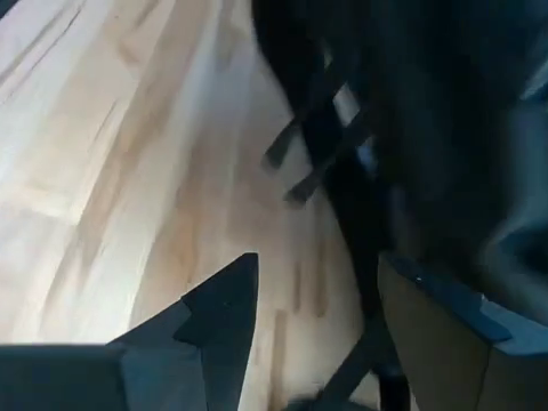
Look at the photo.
1. Give me the depth of the surface at column 389, row 312.
95 millimeters
2. Please determine how far apart the surface at column 202, row 99 and the surface at column 156, row 220 are.
130 millimeters
3. If you stretched a string from the surface at column 389, row 312 straight to the surface at column 401, row 272, how long would it be?
14 millimeters
4. How far into the scene is the surface at column 355, row 313, counting from the camera?
292 millimeters
5. The surface at column 156, row 220 and the surface at column 202, row 99: which is further from the camera?
the surface at column 202, row 99
6. Quick check: how far is the surface at column 256, row 125 from the surface at column 260, row 270?
144 millimeters
7. Depth estimate for the surface at column 256, row 125, please.
346 millimeters
8. Need the farther of the surface at column 260, row 270 and the surface at column 401, row 272 from the camera.
the surface at column 260, row 270
